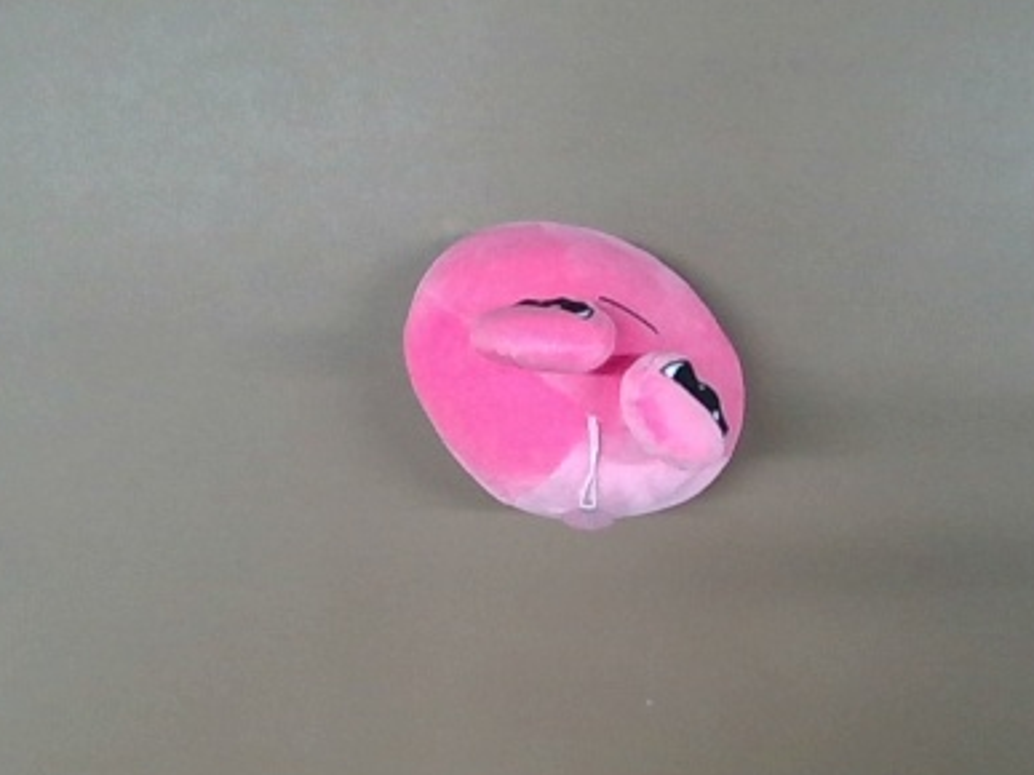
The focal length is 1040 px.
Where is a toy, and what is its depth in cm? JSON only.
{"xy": [575, 375], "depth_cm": 47.3}
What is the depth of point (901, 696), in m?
0.636
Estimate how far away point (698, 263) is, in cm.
58.9
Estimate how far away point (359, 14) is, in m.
0.572
